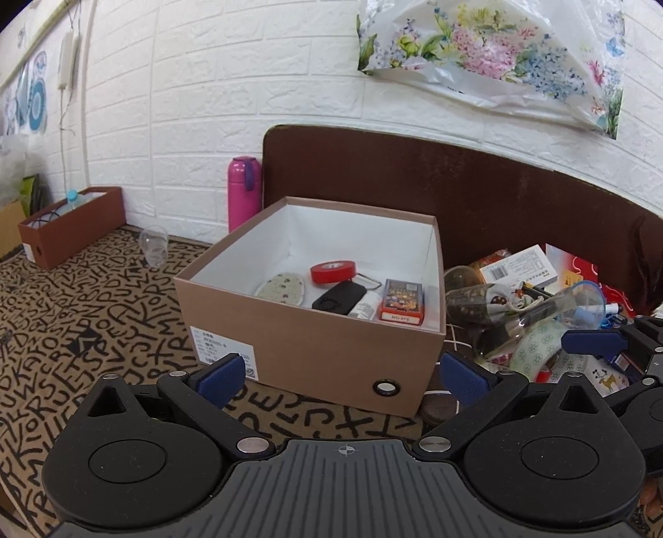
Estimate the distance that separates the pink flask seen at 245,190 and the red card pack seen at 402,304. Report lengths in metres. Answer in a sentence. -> Measured point to point, the pink flask seen at 245,190 and the red card pack seen at 402,304 are 0.323 m apart.
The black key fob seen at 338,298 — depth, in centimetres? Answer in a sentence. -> The camera is separated from the black key fob seen at 338,298 by 43.3 cm.
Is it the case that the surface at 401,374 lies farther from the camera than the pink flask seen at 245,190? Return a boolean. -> False
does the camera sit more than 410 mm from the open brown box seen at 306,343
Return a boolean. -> False
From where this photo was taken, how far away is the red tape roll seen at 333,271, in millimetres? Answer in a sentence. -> The z-distance from the camera to the red tape roll seen at 333,271 is 471 mm.
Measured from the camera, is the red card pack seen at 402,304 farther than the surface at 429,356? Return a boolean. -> True
